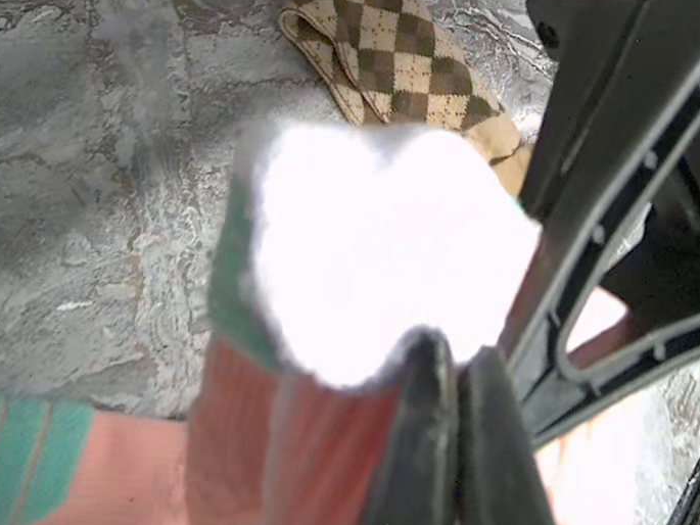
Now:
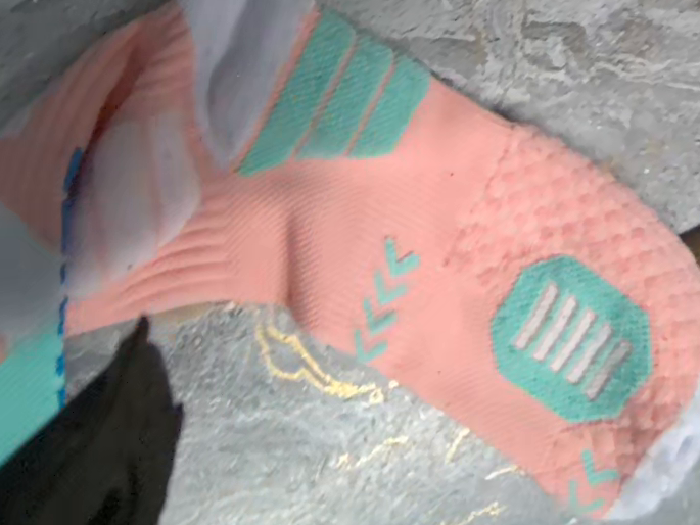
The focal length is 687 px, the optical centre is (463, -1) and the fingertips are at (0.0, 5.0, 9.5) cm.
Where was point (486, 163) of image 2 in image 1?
[167, 473]
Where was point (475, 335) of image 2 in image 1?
out of view
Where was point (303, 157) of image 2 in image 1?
out of view
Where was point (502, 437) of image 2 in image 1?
out of view
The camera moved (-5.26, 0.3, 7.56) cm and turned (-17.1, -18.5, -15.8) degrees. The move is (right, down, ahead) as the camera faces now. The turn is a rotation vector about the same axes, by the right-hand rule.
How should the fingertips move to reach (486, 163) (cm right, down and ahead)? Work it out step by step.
In image 1: (167, 473)
Lens distortion: small
Corrected for the turn = (167, 473) rotated by (17.1, 18.5, 15.8) degrees = (357, 141)
Shift in x = 357 - 486 = -129 px
Pixels from centre = 357 - 463 = -106 px
Depth = (focal length × move right - pixels from centre × move ahead) / shift = (687 × (-5.26) - (-106) × 7.56) / (-129) = (-3613.62 - (-801.36)) / (-129) = -2812.26 / (-129) = 21.8 cm
Right of the camera ≈ 0.7 cm
Down from the camera ≈ 4.9 cm
From the fingertips = (right, down, depth) - fingertips = (0.7, 4.9, 21.8) - (0.0, 5.0, 9.5) = (0.7, -0.1, 12.3) cm
Between the fingers? no
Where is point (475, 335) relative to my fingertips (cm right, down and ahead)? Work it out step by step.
In image 1: out of view, so can't triangulate
Depth by eye ≈ 21.1 cm
Right of the camera ≈ 0.4 cm
Down from the camera ≈ 9.7 cm
From the fingertips = (right, down, depth) - fingertips = (0.4, 9.7, 21.1) - (0.0, 5.0, 9.5) = (0.4, 4.7, 11.6) cm
Between the fingers? no
